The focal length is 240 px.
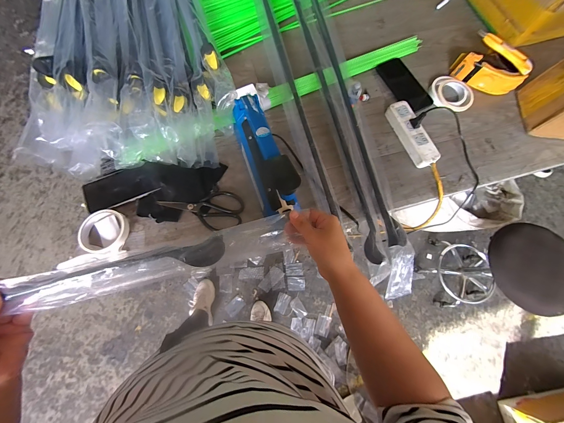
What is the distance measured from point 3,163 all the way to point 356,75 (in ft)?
6.107

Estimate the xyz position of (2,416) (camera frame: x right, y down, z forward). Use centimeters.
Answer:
(-29.5, 21.7, 25.4)

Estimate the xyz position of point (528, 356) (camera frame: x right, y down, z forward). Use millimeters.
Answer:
(1060, 627, 1034)

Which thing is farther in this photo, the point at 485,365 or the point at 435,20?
the point at 485,365

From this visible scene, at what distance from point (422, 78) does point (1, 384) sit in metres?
0.950

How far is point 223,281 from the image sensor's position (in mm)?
1185

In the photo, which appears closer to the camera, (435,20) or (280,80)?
(280,80)

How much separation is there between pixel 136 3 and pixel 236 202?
501 mm

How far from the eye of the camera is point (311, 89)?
59.6 cm

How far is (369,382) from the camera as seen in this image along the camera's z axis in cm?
30.7

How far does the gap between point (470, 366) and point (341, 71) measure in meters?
1.317

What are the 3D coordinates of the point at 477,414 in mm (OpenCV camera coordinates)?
(792, 825, 974)

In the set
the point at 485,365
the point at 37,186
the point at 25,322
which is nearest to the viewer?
the point at 25,322

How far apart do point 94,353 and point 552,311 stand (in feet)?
5.717

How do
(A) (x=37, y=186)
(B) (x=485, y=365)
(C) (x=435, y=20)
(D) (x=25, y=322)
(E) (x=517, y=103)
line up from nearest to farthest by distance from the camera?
1. (D) (x=25, y=322)
2. (E) (x=517, y=103)
3. (C) (x=435, y=20)
4. (B) (x=485, y=365)
5. (A) (x=37, y=186)

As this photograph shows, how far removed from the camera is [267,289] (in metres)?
1.194

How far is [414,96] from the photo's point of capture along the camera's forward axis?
63.2cm

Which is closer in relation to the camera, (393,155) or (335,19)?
(393,155)

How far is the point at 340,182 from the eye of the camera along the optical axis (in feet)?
1.801

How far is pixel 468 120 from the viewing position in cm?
61.2

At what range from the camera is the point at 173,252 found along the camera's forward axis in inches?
12.00

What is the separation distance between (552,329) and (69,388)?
6.921 ft

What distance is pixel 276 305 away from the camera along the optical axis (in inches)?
46.21
